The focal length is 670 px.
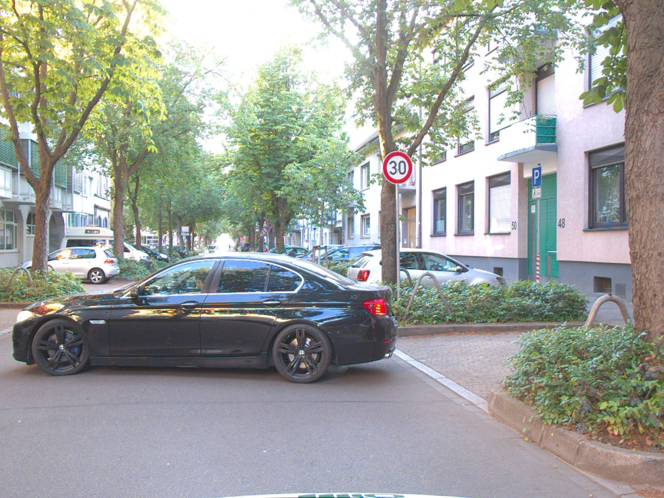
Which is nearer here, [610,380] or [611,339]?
[610,380]

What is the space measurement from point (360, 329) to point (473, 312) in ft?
18.5

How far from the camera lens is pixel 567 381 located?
5420 mm

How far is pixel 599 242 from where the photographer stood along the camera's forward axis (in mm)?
16623

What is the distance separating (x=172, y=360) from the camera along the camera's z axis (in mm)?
7738

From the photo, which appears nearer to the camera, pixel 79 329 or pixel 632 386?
pixel 632 386

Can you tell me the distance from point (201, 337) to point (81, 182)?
130 feet

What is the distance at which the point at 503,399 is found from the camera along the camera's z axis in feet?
20.5

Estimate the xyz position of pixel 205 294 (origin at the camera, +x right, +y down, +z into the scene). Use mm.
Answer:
(-1794, 612, 9485)

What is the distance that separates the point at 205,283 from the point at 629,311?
30.3 feet

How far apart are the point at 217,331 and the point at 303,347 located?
3.31 ft

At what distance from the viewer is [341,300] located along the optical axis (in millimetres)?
7680

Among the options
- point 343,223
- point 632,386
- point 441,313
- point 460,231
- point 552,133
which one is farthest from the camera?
point 343,223

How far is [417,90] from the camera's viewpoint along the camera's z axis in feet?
49.1

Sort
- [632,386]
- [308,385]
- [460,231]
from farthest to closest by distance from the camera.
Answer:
[460,231], [308,385], [632,386]

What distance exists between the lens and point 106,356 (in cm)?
789

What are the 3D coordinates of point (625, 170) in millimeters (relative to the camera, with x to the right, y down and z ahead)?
(8112, -2077, 18715)

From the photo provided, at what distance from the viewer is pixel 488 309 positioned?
12566mm

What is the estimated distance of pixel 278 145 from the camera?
35.2 metres

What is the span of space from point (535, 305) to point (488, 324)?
4.38ft

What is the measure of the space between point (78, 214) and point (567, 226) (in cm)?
3899

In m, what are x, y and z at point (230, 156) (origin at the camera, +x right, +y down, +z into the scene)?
(-7.08, -6.15, 46.36)

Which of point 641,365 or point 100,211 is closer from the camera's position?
point 641,365
